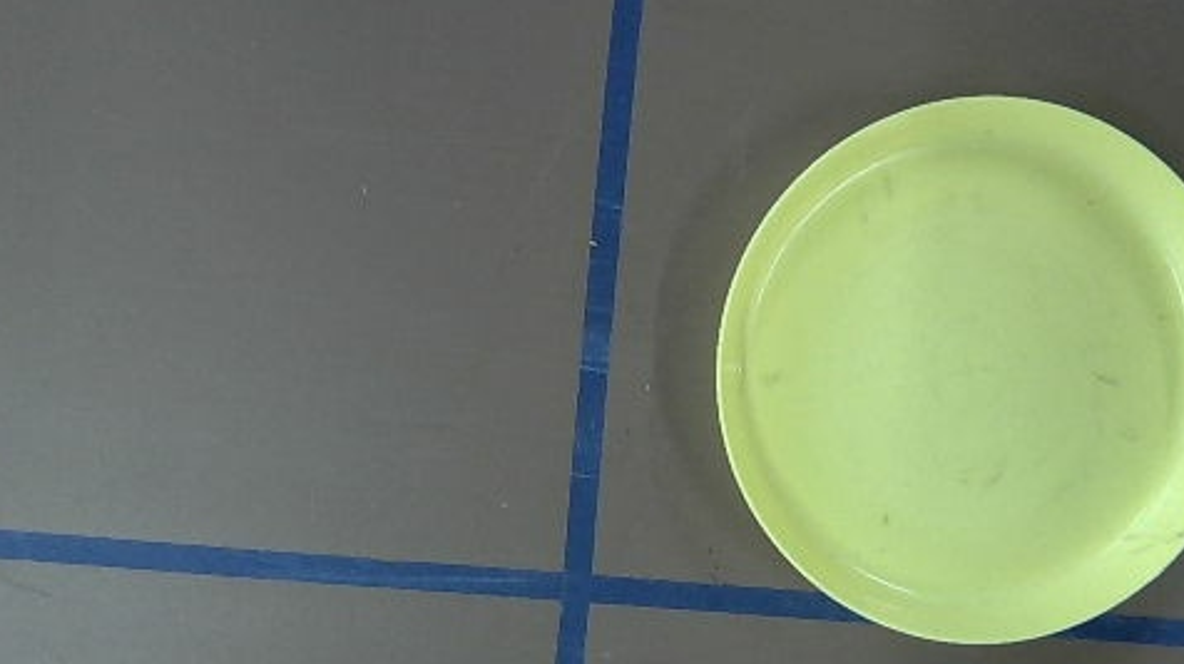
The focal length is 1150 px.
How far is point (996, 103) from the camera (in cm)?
38.2
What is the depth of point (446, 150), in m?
0.388
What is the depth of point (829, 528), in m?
0.399
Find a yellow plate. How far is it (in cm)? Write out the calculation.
Pixel: (988, 336)
Endpoints: (983, 98), (983, 640)
Size in pixels = 640 - 98 = 542 px
Physical size ≈ 18.4 cm
Distance = focal length * physical size / size in pixels = 1150 * 18.4 / 542 = 39.0 cm
